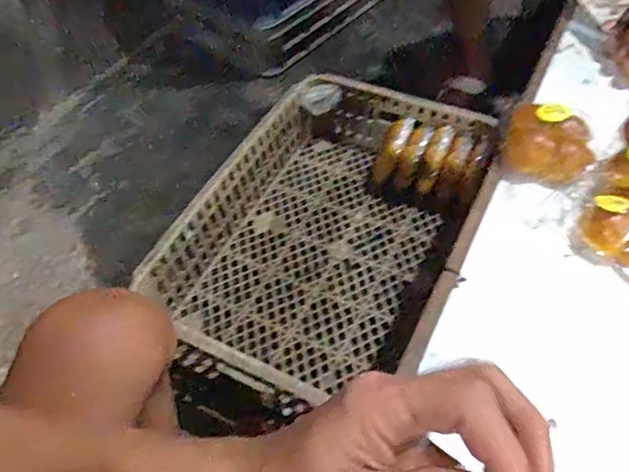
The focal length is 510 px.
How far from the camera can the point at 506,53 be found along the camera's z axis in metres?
1.145

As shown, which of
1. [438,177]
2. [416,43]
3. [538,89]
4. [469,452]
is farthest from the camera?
[416,43]

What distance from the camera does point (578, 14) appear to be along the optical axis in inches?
31.07

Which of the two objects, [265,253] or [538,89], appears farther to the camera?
[265,253]

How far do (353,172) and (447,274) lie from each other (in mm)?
497

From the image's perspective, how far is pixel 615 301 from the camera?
51.2 cm

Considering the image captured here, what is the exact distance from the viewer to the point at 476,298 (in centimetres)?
52.1

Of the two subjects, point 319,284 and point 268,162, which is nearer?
point 319,284

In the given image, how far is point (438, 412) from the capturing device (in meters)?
0.188

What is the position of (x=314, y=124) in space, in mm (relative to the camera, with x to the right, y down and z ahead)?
(0, -223, 1014)

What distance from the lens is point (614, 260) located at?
51.8 centimetres

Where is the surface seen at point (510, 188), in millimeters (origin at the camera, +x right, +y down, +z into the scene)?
(226, -55, 582)

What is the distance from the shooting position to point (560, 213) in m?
0.573

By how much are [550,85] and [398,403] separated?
65.8 cm

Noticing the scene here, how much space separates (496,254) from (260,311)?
0.425 meters

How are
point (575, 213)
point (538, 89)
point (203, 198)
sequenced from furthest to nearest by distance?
point (203, 198)
point (538, 89)
point (575, 213)

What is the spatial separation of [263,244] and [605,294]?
1.824 feet

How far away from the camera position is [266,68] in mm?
1174

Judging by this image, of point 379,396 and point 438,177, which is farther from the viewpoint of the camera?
point 438,177

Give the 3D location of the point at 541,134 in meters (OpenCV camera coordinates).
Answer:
(0.272, -0.122, 0.605)

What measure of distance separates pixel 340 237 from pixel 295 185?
0.470ft

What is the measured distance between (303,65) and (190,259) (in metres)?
0.602

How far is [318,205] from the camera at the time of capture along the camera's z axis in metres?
0.956
